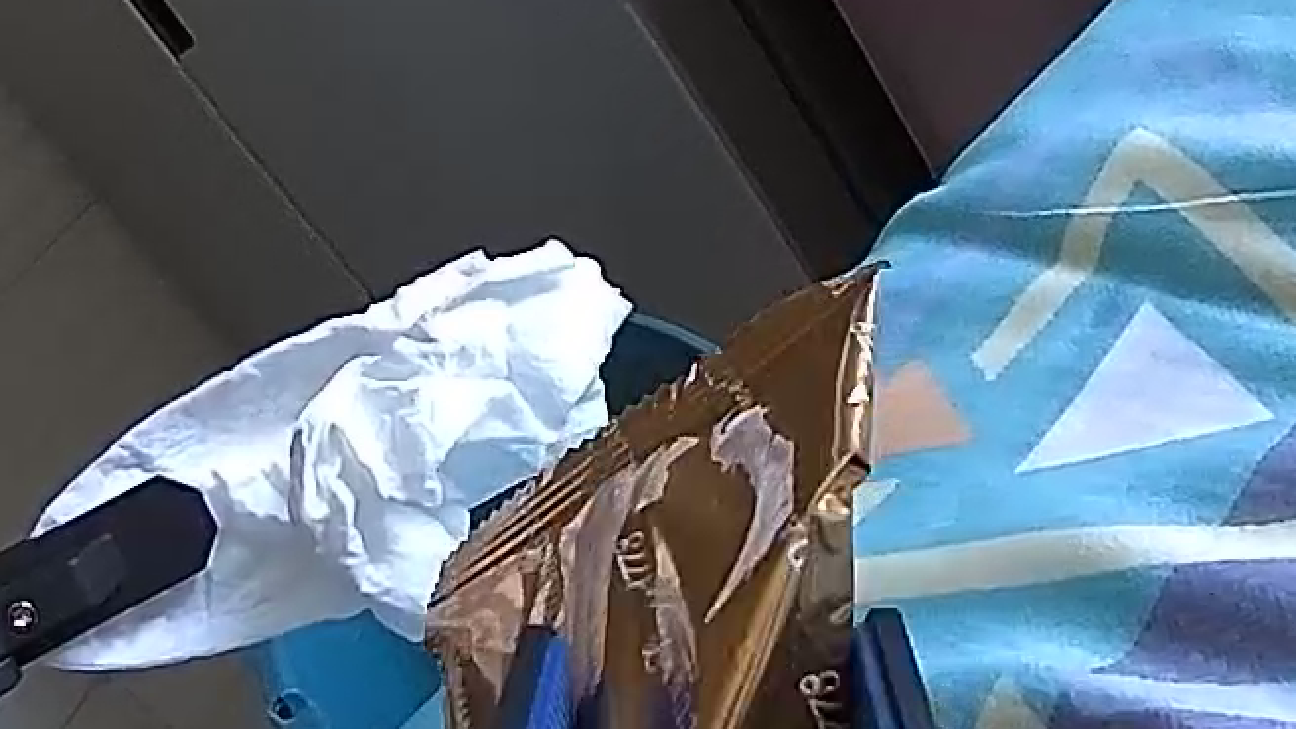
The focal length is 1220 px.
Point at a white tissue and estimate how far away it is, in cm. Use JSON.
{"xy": [346, 453], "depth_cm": 19.6}
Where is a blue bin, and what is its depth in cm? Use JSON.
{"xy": [334, 728], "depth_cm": 39.5}
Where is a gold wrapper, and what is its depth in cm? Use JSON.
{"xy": [686, 550], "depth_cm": 12.1}
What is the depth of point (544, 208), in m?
0.864
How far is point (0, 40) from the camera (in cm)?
114.9
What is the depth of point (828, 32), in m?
0.772
